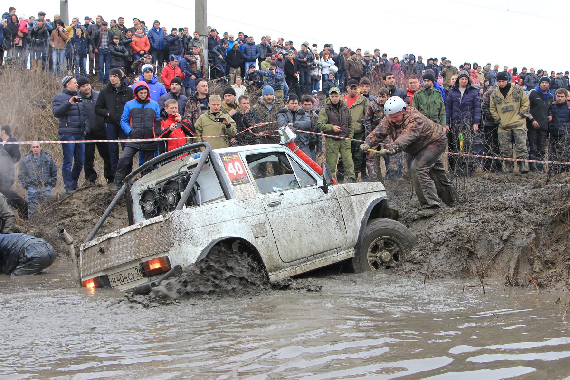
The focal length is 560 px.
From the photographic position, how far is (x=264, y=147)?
652 cm

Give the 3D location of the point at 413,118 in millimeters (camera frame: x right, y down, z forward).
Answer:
(1946, -1086, 8438)

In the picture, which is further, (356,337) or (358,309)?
(358,309)

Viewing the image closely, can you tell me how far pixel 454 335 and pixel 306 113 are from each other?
7.49 meters

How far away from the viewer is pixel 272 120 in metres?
11.2

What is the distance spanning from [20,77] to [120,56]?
10.1 feet

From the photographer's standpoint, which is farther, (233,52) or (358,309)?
(233,52)

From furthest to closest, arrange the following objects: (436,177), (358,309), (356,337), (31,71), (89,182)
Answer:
(31,71) > (89,182) > (436,177) > (358,309) > (356,337)

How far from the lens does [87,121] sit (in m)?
11.0

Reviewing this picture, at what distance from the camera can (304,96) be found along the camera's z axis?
11352mm

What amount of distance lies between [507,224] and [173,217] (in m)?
4.41

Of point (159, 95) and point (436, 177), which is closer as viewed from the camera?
point (436, 177)

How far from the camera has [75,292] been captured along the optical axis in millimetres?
5914

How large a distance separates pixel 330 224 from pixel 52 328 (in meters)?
3.25

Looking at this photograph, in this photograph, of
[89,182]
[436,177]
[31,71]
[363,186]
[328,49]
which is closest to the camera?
[363,186]

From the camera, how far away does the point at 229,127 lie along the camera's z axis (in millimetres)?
9695

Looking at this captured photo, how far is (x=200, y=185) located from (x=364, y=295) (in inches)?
84.6

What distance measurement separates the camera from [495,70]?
22016mm

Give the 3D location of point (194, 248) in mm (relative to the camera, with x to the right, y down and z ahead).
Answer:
(-876, 571, 5441)

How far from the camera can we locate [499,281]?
6.52 meters

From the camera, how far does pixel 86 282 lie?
597 centimetres

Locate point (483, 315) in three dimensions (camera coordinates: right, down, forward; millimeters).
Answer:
(1768, 1117, 4973)

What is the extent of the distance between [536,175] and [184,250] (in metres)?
8.44
